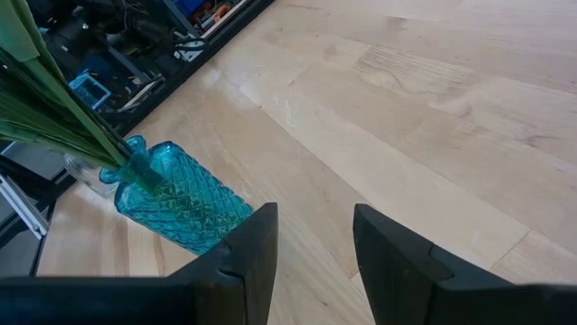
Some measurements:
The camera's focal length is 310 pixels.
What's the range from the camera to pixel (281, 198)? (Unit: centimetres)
Roughly 27.9 centimetres
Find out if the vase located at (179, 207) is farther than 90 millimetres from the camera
Yes
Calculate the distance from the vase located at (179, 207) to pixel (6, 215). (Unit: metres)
Roughly 0.689 metres
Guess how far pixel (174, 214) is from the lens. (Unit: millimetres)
Roughly 195 millimetres
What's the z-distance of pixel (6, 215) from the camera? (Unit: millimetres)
Roughly 638 millimetres
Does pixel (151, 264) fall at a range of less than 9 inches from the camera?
No
